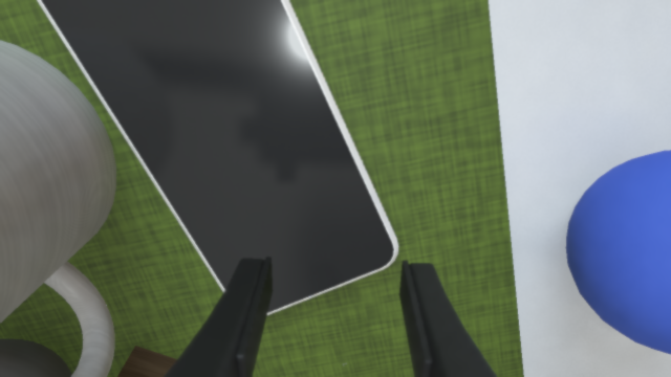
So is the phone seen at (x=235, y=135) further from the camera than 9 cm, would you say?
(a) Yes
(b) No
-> (a)
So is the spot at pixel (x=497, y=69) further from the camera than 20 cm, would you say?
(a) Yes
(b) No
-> (b)
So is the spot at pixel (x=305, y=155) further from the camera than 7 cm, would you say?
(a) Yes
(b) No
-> (a)
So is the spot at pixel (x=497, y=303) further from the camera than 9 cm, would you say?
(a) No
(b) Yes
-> (b)
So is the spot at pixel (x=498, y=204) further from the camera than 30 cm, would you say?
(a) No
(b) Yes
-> (a)
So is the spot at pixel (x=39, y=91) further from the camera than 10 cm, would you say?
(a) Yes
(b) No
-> (a)
